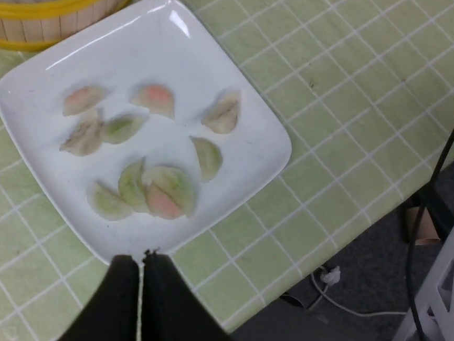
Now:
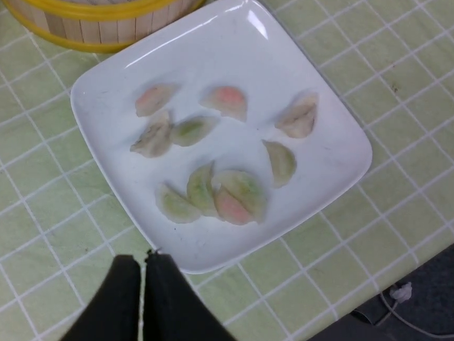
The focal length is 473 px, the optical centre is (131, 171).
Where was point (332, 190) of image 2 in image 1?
[256, 183]
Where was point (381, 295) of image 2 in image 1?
[312, 279]
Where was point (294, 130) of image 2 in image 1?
[218, 126]
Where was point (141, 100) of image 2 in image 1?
[70, 99]
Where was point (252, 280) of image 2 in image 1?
[183, 273]
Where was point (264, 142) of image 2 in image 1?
[191, 138]
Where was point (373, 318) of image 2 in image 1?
[306, 302]
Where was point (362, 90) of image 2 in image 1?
[281, 86]
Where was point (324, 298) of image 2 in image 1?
[252, 285]
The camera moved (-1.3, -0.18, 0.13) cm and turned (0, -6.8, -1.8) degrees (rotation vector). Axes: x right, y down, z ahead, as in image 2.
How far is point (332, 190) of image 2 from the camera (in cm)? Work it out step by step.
Same point in image 1: (256, 183)
Lens distortion: small
Without the rotation = (256, 183) rotated by (0, 6.8, 1.8) degrees = (318, 188)
Disparity in x = 318 - 332 = -14 px
Pixels from centre = 318 - 131 = 187 px
Depth = (focal length * move right - pixels from centre * move ahead) / disparity = (473 * (-1.3) - 187 * 0.13) / (-14) = (-614.9 - 24.31) / (-14) = -639.21 / (-14) = 45.7 cm
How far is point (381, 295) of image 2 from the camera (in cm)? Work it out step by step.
Same point in image 1: (312, 279)
Lens distortion: small
Without the rotation = (312, 279) rotated by (0, 6.8, 1.8) degrees = (376, 292)
Disparity in x = 376 - 381 = -5 px, too small to triangulate
Depth ≈ 114.1 cm
